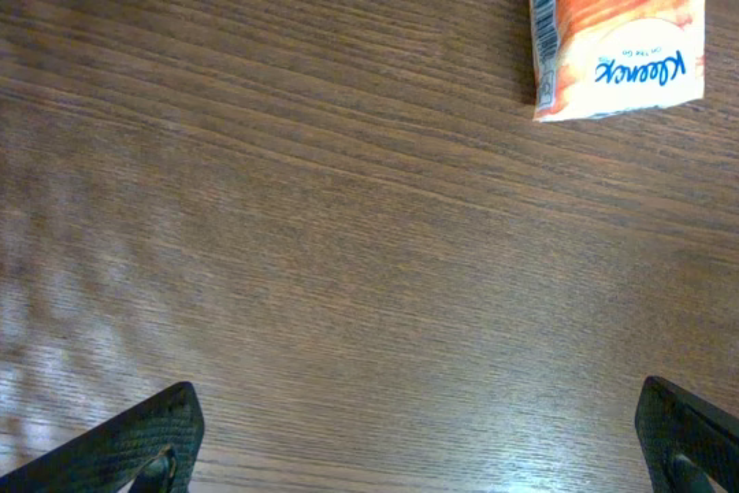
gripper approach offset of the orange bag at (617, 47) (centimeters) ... 8.3
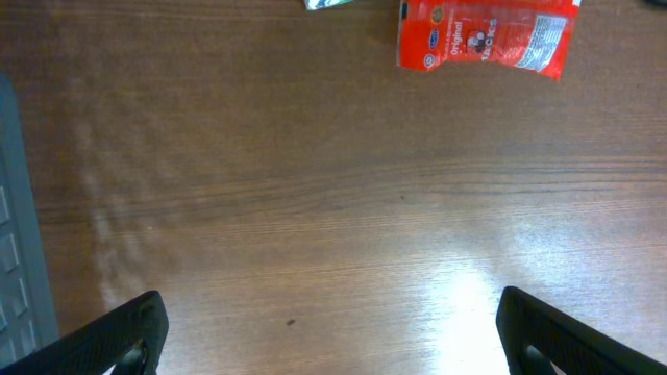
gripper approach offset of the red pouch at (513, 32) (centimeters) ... 22.0
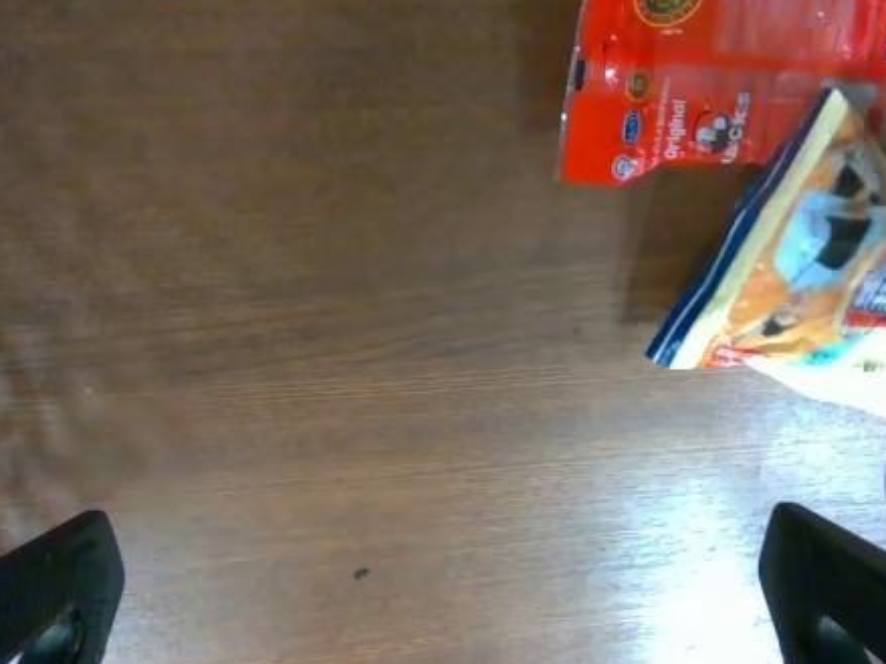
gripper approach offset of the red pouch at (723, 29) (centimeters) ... 21.6
